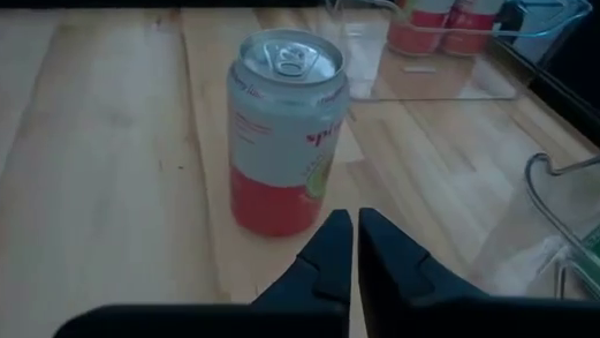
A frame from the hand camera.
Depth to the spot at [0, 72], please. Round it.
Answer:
about 35 centimeters
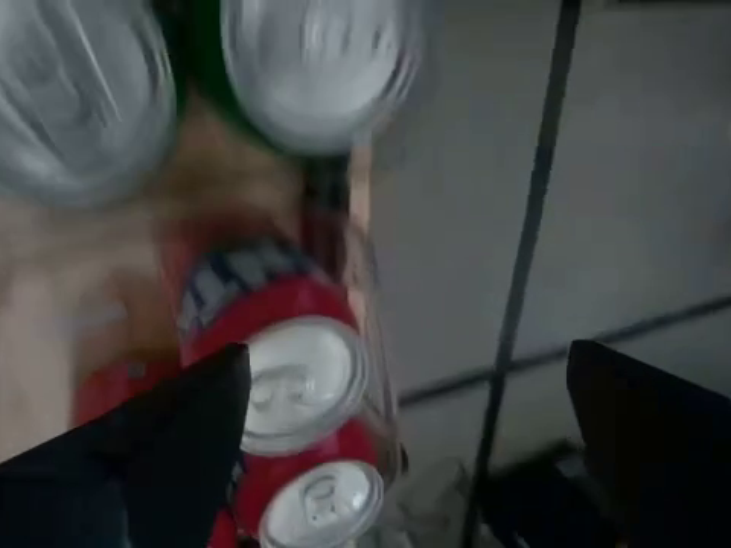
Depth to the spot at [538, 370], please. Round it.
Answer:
about 174 centimeters
